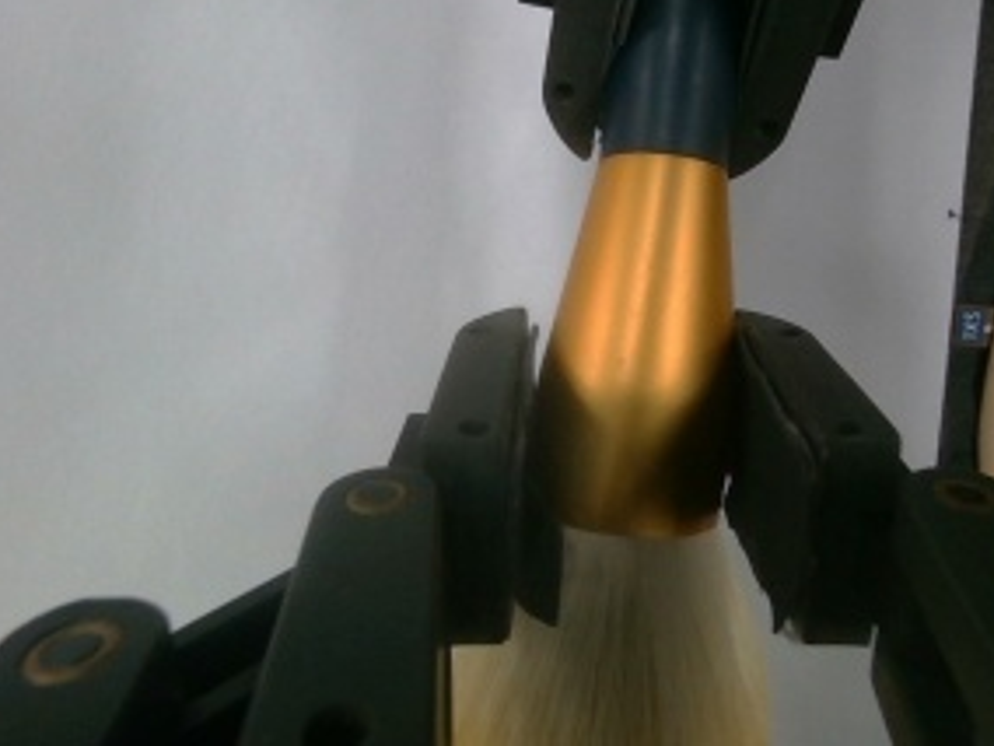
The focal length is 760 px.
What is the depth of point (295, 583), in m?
0.056
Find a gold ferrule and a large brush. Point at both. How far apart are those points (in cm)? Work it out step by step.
Gold ferrule: pixel (631, 390), depth ≈ 8.0 cm
Large brush: pixel (642, 674), depth ≈ 7.5 cm
Difference across the image ≈ 2.8 cm
Depth difference = 8.0 - 7.5 = 0.5 cm
Total distance = √(difference across the image² + depth difference²) = √(2.8² + 0.5²) = 2.8 cm
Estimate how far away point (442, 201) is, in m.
0.165
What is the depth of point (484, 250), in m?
0.164
